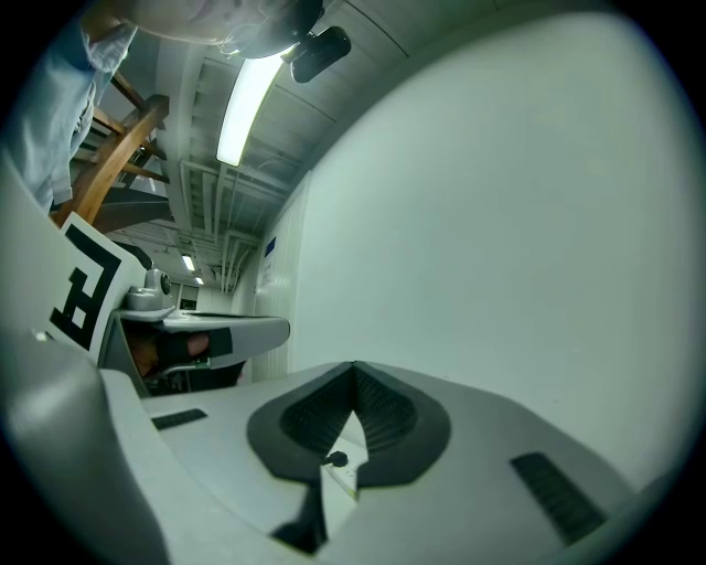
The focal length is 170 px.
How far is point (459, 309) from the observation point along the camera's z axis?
238mm

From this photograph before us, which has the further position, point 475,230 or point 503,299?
point 475,230

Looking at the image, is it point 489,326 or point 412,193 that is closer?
point 489,326

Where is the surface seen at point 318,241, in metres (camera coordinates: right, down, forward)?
(-0.144, -0.153, 0.642)

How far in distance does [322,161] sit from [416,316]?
95.0 centimetres

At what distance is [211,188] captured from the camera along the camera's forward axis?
1101 mm

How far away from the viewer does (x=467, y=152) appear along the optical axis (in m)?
0.252

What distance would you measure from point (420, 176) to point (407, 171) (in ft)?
0.161

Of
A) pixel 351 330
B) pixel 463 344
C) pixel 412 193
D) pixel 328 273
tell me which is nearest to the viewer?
pixel 463 344

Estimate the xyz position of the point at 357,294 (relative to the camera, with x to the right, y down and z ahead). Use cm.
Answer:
(0.8, 3.6, 42.2)

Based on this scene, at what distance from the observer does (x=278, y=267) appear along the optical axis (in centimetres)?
96.8

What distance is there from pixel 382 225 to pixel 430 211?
12.7 centimetres

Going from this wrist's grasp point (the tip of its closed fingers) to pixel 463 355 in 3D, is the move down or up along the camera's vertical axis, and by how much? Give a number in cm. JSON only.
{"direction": "down", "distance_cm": 6.4}

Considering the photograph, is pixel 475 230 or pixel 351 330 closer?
pixel 475 230

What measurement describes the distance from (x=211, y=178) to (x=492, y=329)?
6.023ft

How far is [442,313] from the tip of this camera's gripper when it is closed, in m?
0.215

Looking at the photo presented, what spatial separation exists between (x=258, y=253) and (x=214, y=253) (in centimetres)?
160.2

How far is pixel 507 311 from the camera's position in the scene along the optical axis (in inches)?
7.22

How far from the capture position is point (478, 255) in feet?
0.748

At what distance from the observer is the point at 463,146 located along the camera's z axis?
0.257 meters

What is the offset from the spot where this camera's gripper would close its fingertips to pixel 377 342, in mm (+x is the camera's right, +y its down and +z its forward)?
(57, 84, 242)

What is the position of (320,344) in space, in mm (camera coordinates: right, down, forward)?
(-111, 209, 512)

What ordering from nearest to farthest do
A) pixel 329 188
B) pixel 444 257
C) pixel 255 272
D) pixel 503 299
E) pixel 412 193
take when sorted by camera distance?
pixel 503 299 → pixel 444 257 → pixel 412 193 → pixel 329 188 → pixel 255 272

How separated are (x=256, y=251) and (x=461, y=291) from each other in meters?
2.112

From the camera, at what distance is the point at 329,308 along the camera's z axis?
508mm

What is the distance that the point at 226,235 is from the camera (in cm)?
166.1

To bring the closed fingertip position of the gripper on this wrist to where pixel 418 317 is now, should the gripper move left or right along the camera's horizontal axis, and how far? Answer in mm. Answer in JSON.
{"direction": "right", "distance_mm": 123}
